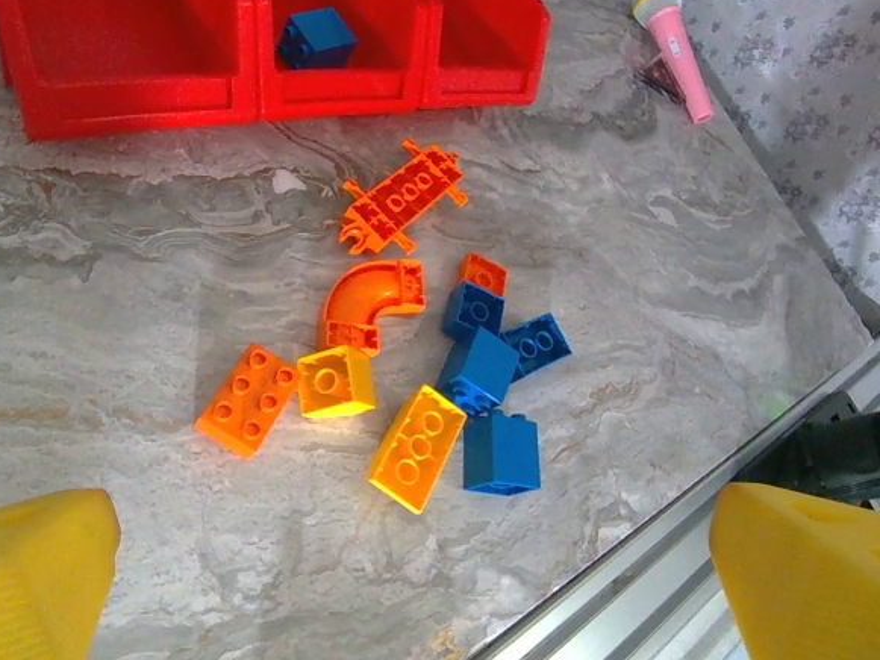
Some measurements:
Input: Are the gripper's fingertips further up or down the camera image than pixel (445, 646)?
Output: The gripper's fingertips are further up in the camera image.
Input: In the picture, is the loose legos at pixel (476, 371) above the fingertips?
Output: Yes.
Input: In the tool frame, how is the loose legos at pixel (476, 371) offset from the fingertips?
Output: Go 3.9 centimeters right, 11.5 centimeters down and 22.4 centimeters forward.
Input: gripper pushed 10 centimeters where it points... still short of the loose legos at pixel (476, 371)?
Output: Yes
